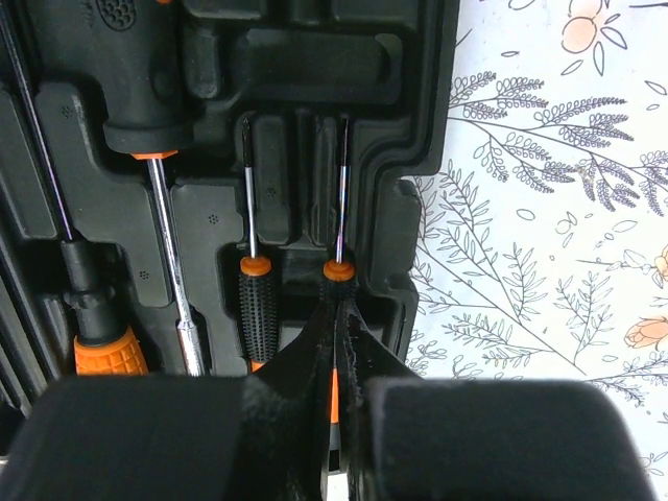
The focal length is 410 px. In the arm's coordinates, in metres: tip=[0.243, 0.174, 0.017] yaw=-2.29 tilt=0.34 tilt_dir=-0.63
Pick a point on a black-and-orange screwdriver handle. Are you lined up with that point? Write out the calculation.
Black-and-orange screwdriver handle: pixel (136, 31)
Spot straight below the gripper: (338, 268)
Gap right in the image ≈ -0.049 m
Gap up in the image ≈ 0.089 m
Image right, in the arm's axes = (cos(yaw), sin(yaw)) = (cos(-2.29), sin(-2.29)) = (-0.659, -0.752)
Image up, in the arm's axes = (-sin(yaw), cos(yaw)) = (0.752, -0.659)
Move = gap right · image right + gap up · image up = -0.049 · (-0.659, -0.752) + 0.089 · (0.752, -0.659) = (0.099, -0.022) m
Goal = tip + move = (0.243, 0.174) + (0.099, -0.022) = (0.342, 0.152) m
Length of the move = √(0.099² + (-0.022)²) = 0.101 m
Lined up (within 0.02 m)? 0.101 ≥ 0.02, so no
